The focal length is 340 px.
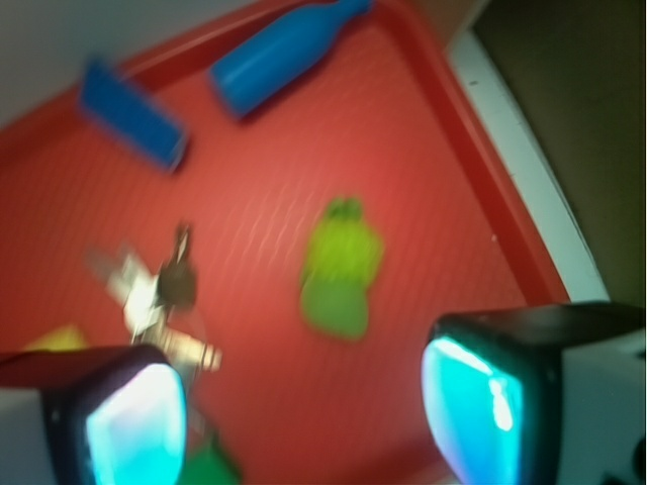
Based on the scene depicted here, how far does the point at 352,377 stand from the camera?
0.215 metres

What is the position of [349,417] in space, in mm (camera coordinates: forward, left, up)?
(212, -27, -110)

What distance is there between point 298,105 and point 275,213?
0.079 meters

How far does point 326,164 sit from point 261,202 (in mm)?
52

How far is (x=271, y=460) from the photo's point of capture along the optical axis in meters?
0.208

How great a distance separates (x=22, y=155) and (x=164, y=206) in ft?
0.383

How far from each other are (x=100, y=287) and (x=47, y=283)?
0.134 ft

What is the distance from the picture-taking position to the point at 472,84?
0.232 metres

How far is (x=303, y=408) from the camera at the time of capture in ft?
0.695

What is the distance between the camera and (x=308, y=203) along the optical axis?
226 mm

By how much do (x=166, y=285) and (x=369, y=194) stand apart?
0.488ft

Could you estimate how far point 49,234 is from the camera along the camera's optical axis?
222 mm

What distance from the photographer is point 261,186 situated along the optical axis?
0.742 feet

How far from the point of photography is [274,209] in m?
0.225

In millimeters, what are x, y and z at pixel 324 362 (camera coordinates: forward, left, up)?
(215, -11, -74)

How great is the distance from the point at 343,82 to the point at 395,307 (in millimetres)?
162

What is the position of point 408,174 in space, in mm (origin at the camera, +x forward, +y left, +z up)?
(229, -70, 50)

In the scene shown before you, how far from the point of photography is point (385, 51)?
23.4 centimetres
